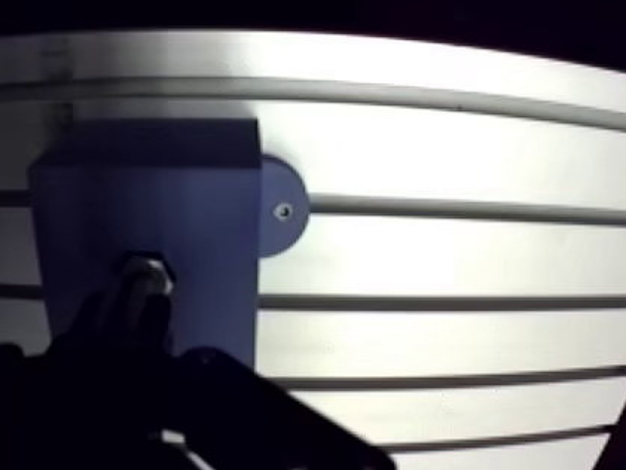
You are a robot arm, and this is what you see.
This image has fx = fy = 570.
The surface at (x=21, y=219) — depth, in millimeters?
approximately 239 mm
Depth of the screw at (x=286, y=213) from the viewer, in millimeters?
approximately 240 mm
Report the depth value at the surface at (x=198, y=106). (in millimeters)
approximately 227 mm
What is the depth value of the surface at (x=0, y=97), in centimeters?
approximately 21.9 cm
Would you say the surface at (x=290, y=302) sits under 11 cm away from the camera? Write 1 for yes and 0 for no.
0
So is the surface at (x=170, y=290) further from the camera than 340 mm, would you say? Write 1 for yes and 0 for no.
0
